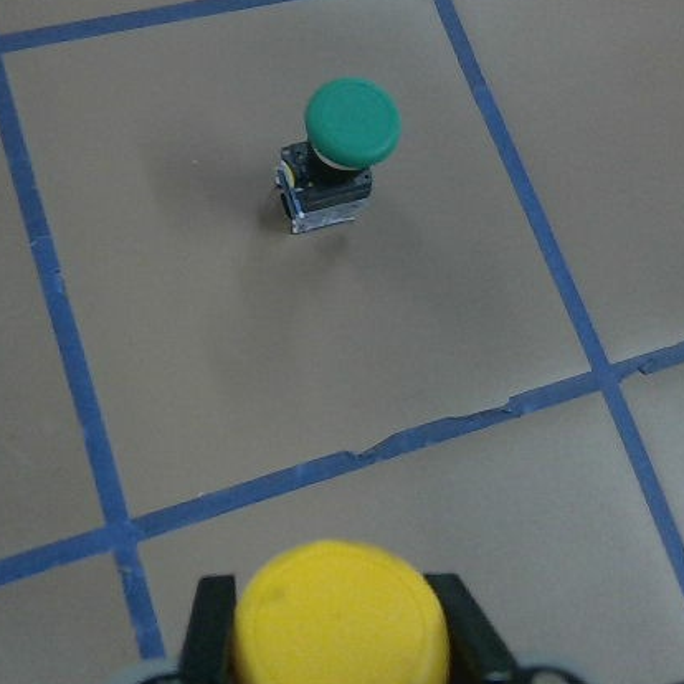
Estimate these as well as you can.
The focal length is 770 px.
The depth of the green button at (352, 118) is 29.9 cm.
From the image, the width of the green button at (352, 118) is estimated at 3.7 cm.
